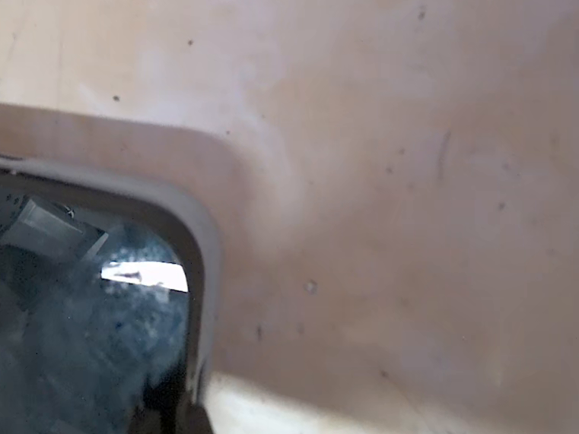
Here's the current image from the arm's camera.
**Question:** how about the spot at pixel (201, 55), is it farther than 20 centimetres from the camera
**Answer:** no

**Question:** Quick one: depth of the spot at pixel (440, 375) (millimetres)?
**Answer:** 106 millimetres

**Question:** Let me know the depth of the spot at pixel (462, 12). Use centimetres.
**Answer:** 8.5 centimetres

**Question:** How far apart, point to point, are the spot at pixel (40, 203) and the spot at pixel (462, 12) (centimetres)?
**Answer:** 7.9 centimetres

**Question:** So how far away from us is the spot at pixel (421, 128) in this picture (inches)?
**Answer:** 3.6 inches

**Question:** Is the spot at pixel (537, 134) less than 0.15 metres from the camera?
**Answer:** yes

